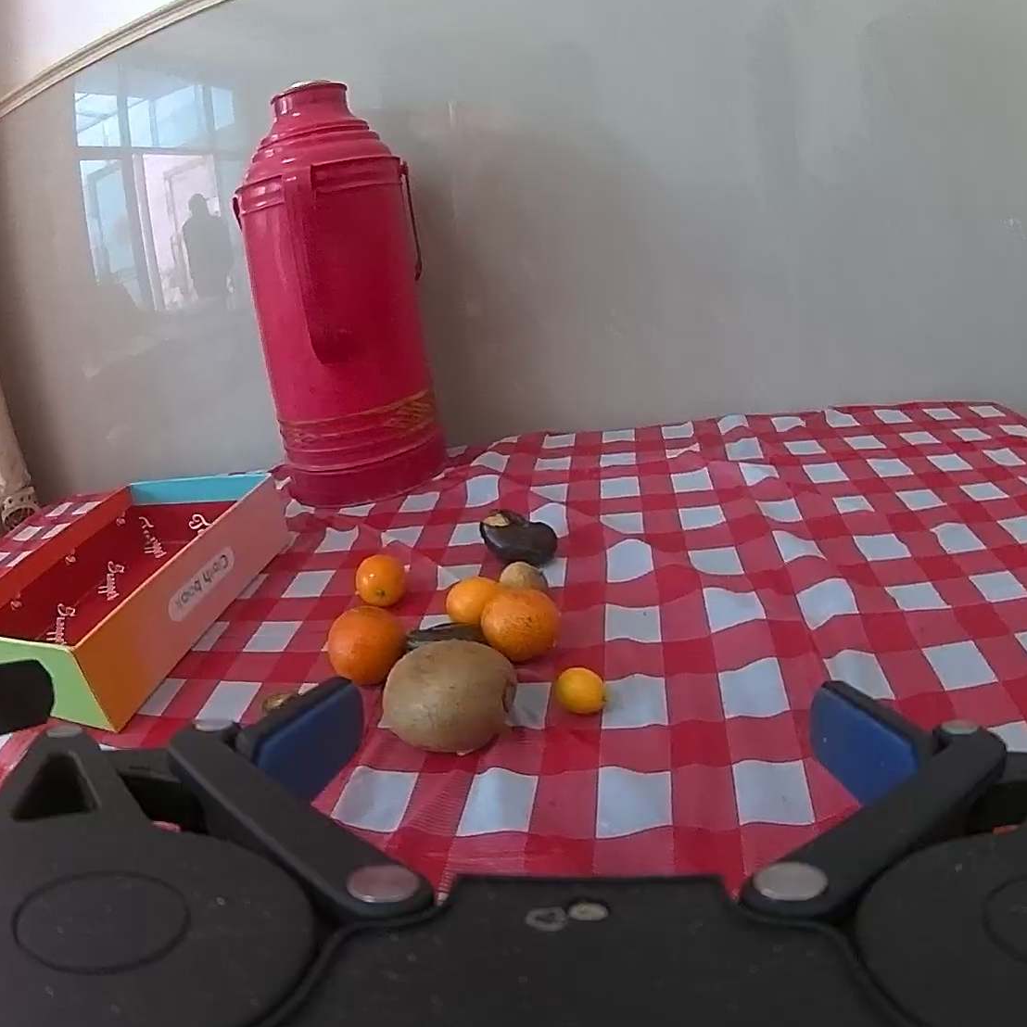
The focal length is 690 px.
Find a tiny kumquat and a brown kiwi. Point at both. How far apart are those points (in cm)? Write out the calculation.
Tiny kumquat: pixel (579, 689), depth ≈ 30.1 cm
Brown kiwi: pixel (450, 696), depth ≈ 27.5 cm
Offset in the image plane ≈ 5.3 cm
Depth offset = 30.1 - 27.5 = 2.6 cm
Distance = sqrt(offset in the image plane^2 + depth offset^2) = sqrt(5.3^2 + 2.6^2) = 5.9 cm
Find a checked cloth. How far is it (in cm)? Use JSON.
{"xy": [978, 589], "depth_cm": 35.3}
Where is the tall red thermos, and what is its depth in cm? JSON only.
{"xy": [348, 302], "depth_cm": 49.8}
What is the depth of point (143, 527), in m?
0.519
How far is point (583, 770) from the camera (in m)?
0.274
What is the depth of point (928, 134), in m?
0.556
